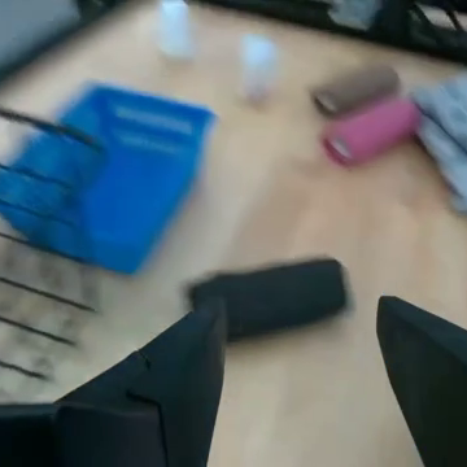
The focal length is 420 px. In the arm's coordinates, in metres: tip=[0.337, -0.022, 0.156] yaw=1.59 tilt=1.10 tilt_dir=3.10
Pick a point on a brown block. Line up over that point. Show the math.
Brown block: pixel (356, 88)
Where the gripper would land: below the image
Offset right in the image: about 0.100 m
Offset up in the image: about 0.354 m
Image right, in the arm's axes = (cos(yaw), sin(yaw)) = (cos(1.59), sin(1.59)) = (-0.019, 1.000)
Image up, in the arm's axes = (-sin(yaw), cos(yaw)) = (-1.000, -0.019)
Move = offset right * image right + offset up * image up = 0.100 * (-0.019, 1.000) + 0.354 * (-1.000, -0.019) = (-0.356, 0.093) m
Target = tip + move = (0.337, -0.022) + (-0.356, 0.093) = (-0.019, 0.071) m
Length of the move = sqrt((-0.356)^2 + 0.093^2) = 0.368 m
Lined up already (within 0.02 m)? 0.368 >= 0.02, so no
